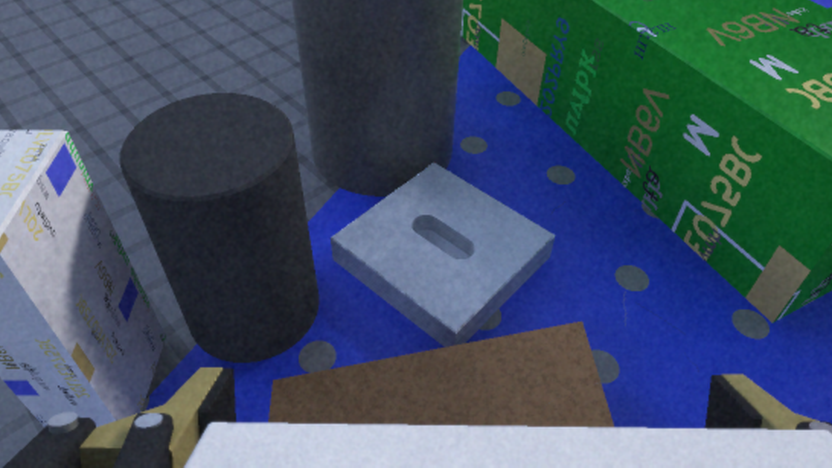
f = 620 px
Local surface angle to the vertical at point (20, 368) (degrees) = 0
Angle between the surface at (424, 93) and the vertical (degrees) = 0
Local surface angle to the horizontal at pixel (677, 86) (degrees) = 90
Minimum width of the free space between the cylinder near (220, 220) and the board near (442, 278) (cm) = 1
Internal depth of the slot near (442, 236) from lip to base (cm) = 1
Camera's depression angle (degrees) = 48
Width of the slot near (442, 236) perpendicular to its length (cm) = 1
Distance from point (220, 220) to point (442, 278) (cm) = 9
